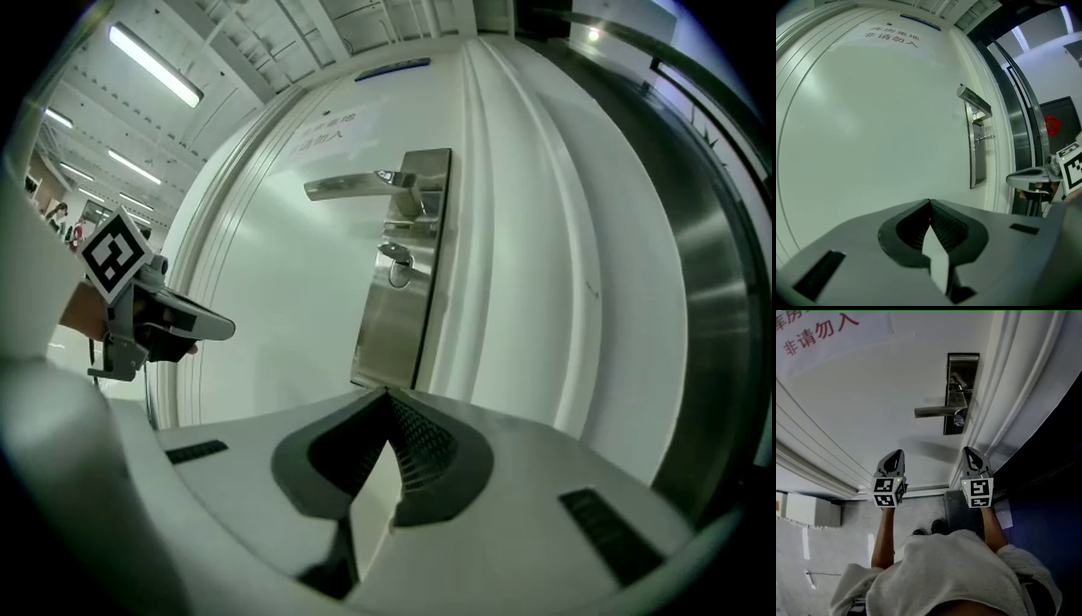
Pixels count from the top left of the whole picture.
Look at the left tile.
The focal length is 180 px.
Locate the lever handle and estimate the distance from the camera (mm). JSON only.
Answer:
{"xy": [350, 185], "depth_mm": 168}

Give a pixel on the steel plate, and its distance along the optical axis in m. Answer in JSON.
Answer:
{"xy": [400, 332], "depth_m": 0.181}

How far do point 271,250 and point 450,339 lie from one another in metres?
0.327

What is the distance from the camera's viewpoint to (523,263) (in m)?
0.126

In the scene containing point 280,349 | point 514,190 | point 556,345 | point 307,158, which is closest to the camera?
point 556,345

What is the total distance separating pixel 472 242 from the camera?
15.7 centimetres

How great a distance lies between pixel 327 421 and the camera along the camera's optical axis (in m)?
0.068

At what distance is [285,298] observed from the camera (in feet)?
0.833

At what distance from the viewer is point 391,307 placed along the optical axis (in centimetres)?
18.9

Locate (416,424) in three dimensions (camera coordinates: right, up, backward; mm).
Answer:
(13, -58, -78)

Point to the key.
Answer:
(396, 251)

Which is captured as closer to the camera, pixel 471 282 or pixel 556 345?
pixel 556 345

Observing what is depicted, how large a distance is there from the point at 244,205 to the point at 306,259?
0.384 metres

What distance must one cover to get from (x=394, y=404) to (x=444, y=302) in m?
0.111

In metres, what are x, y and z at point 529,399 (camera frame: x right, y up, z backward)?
(0.101, -0.069, -0.102)

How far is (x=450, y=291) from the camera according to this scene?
0.173m

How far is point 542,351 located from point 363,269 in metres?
0.197

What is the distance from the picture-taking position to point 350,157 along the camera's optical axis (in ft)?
0.932

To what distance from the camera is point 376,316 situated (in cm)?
19.3

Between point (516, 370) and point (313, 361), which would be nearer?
point (516, 370)
